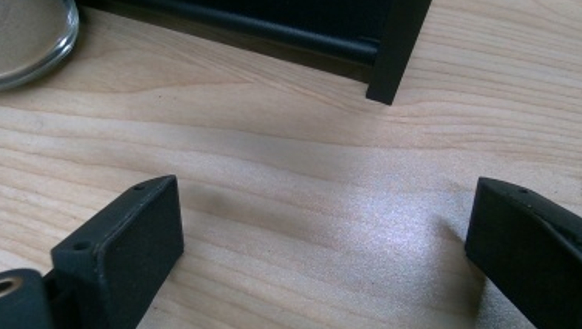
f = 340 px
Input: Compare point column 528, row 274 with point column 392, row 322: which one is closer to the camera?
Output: point column 528, row 274
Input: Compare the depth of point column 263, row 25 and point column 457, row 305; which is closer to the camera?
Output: point column 457, row 305
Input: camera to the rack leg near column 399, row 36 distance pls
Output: approx. 139 millimeters
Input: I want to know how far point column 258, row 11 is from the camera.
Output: approx. 169 millimeters
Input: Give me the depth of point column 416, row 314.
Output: approx. 124 millimeters
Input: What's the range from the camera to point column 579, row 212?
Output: approx. 142 millimeters
